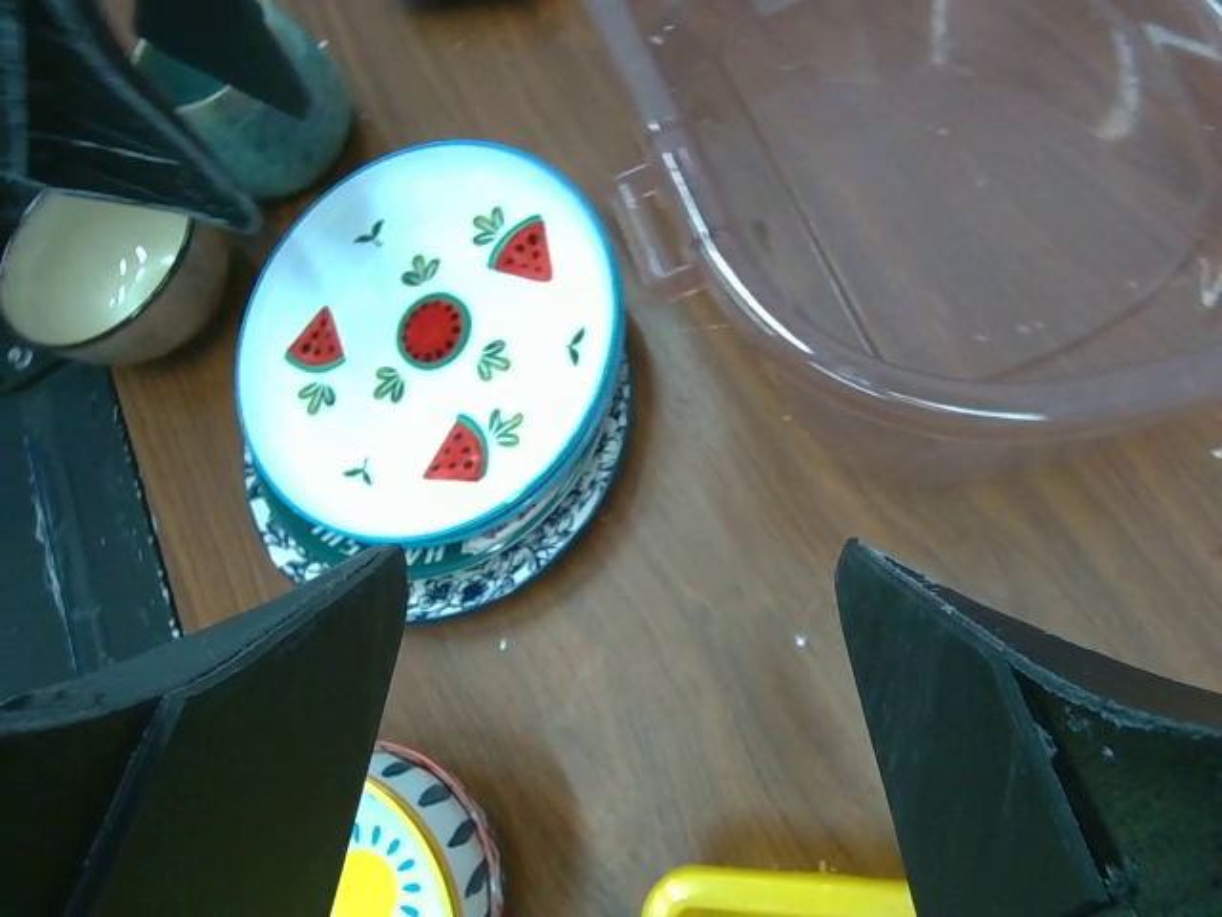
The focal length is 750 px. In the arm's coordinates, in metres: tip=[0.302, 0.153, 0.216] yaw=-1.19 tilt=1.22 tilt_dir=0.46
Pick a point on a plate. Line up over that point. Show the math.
Plate: at (430, 348)
Going straight down, the gripper lands at: (721, 655)
Gap right in the image ≈ -0.133 m
Gap up in the image ≈ 0.147 m
Image right, in the arm's axes = (cos(yaw), sin(yaw)) = (cos(-1.19), sin(-1.19)) = (0.372, -0.928)
Image up, in the arm's axes = (-sin(yaw), cos(yaw)) = (0.928, 0.372)
Move = gap right × image right + gap up × image up = -0.133 × (0.372, -0.928) + 0.147 × (0.928, 0.372) = (0.087, 0.178) m
Target = tip + move = (0.302, 0.153) + (0.087, 0.178) = (0.389, 0.331) m
Distance to move = √(0.087² + 0.178²) = 0.198 m
Already lined up (within 0.02 m)? 0.198 ≥ 0.02, so no
